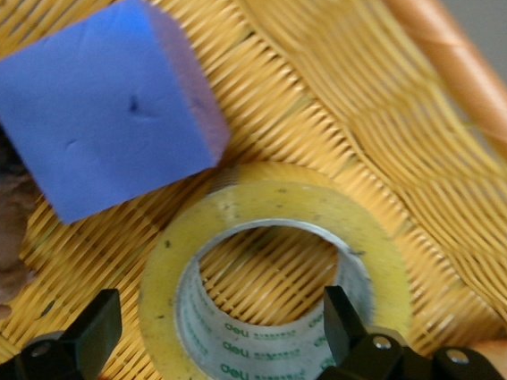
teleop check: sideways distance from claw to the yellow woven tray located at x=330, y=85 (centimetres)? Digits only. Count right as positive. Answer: 5
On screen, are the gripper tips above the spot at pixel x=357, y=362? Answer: yes
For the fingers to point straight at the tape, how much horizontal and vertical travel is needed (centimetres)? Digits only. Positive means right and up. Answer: -1, -2
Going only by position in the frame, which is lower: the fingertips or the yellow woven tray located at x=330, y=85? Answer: the fingertips
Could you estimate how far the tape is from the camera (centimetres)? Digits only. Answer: 15
